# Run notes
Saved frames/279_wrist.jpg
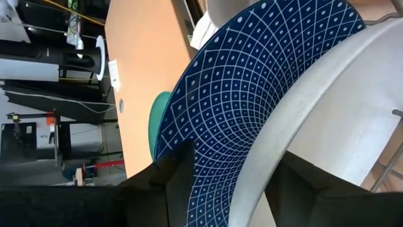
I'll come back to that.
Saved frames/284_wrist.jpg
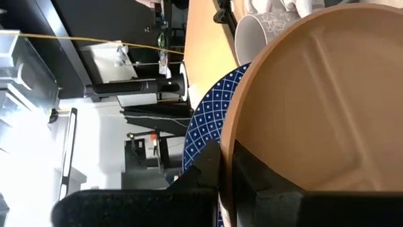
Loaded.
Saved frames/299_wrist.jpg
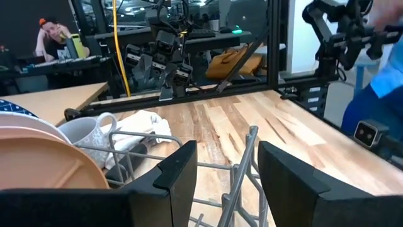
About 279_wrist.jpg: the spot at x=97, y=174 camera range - 2.79 m
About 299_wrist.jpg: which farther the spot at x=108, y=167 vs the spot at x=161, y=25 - the spot at x=161, y=25
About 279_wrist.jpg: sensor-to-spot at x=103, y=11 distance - 2.12 m
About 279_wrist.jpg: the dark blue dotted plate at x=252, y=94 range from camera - 0.13 m
